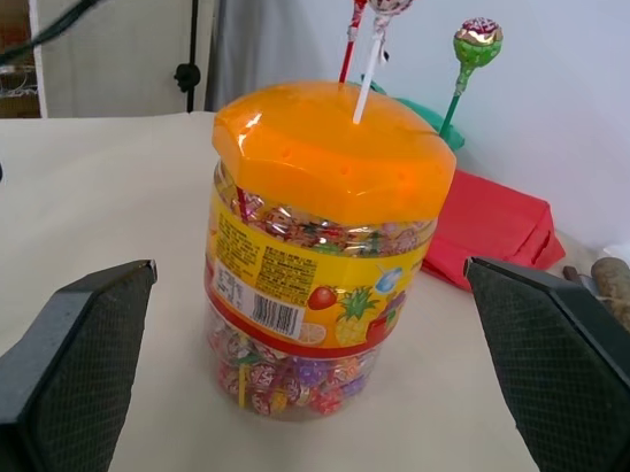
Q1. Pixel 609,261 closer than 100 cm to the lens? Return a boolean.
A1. true

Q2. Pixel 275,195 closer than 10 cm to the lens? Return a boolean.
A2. false

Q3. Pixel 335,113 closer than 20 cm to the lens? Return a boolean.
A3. false

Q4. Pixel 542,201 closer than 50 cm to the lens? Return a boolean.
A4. false

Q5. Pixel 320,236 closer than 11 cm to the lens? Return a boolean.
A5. false

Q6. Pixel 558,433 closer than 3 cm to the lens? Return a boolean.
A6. false

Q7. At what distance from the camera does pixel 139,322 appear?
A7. 8.9 cm

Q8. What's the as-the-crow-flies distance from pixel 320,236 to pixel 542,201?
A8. 51.6 cm

